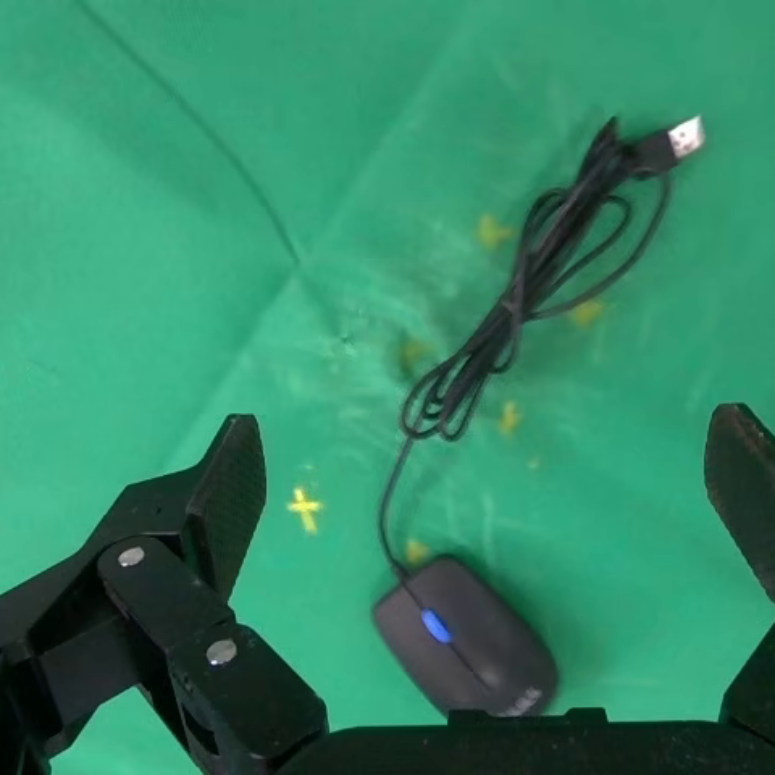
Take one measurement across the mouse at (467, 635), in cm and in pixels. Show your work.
Physical size ≈ 6.2 cm
Opposite edges: (418, 685), (504, 599)
Size in the image = sqrt((504 - 418)^2 + (685 - 599)^2) = 122 px
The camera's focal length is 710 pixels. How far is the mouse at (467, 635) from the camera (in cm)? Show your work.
Distance from the camera = focal length * physical size / size in the image = 710 * 6.2 / 122 = 36.1 cm
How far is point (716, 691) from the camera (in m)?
0.409
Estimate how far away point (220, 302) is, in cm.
29.4
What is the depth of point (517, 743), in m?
0.067
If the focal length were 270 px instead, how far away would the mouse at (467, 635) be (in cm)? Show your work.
Distance from the camera = focal length * physical size / size in the image = 270 * 6.2 / 122 = 13.7 cm
